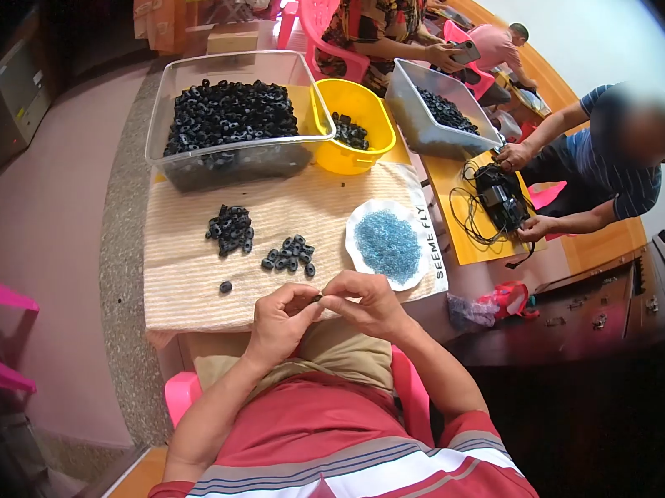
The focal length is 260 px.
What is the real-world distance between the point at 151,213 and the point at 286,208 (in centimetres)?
26.2

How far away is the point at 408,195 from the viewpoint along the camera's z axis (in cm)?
56.7

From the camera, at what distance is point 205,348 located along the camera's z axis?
1.299ft

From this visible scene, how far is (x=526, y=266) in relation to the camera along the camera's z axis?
1416 mm

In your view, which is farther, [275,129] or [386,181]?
[386,181]

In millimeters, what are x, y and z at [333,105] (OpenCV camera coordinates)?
(2, -365, 578)

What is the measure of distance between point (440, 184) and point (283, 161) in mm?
437

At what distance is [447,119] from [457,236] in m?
0.328

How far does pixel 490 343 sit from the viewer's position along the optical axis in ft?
3.420

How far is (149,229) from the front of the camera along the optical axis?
0.377 meters

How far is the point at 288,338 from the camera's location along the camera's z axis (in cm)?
31.3

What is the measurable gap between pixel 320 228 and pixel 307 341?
0.235 m

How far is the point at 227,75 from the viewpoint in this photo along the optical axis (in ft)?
3.881

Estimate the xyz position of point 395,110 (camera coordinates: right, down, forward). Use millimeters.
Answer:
(178, -394, 637)

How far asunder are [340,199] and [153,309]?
40.8cm

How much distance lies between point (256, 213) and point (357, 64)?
0.760 m

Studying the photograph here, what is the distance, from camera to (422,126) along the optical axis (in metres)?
0.549

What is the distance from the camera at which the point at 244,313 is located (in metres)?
0.386

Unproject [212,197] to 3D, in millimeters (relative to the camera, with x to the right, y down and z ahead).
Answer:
(-214, -92, 415)
